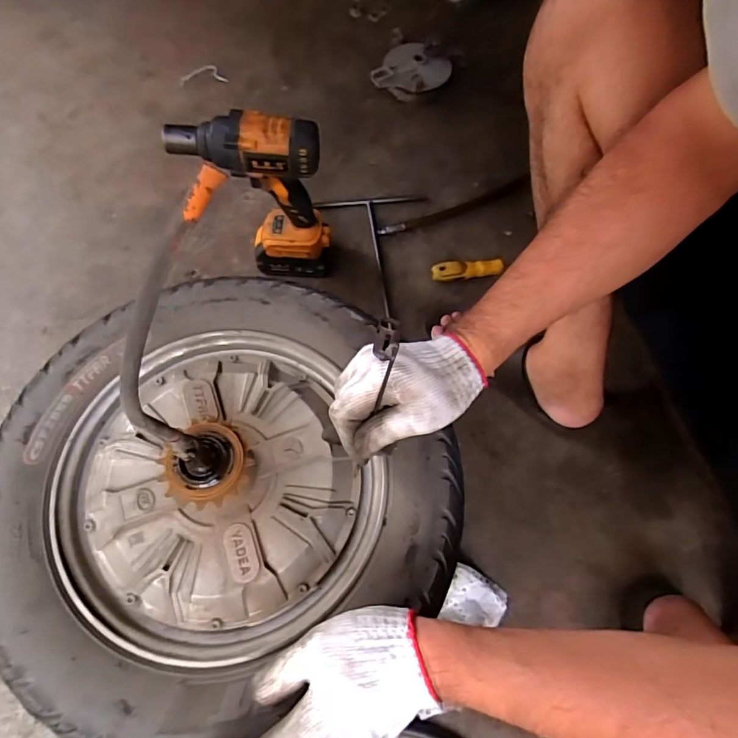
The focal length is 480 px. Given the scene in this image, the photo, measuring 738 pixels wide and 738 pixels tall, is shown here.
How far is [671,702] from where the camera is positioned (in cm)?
24.2

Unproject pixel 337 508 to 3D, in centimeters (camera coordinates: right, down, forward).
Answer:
(-2.6, 11.4, 38.8)

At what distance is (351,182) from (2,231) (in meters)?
0.568

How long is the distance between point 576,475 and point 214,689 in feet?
1.656

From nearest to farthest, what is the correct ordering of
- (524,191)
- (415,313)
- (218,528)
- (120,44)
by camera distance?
(218,528)
(415,313)
(524,191)
(120,44)

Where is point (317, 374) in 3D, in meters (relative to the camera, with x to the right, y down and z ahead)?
(-0.049, 0.005, 0.451)

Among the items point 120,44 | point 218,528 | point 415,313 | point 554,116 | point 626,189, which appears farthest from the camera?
point 120,44

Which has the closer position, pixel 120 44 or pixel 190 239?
pixel 190 239

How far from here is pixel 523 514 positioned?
62.1cm

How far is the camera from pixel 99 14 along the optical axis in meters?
1.004

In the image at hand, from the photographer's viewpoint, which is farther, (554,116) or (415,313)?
(415,313)

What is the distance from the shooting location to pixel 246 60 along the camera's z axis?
3.146ft

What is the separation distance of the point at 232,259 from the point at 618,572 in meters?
0.705

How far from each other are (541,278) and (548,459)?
366 millimetres

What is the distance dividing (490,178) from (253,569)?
2.525 ft

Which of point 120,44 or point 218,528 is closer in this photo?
point 218,528

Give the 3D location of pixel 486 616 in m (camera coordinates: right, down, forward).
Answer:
(0.140, 0.295, 0.566)

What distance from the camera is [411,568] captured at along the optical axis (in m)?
0.370

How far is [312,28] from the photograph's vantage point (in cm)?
102.2

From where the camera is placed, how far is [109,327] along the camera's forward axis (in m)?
0.437

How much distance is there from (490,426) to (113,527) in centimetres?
47.7

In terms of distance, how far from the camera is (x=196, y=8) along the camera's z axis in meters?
1.010

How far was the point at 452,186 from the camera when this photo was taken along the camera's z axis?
85.0 centimetres
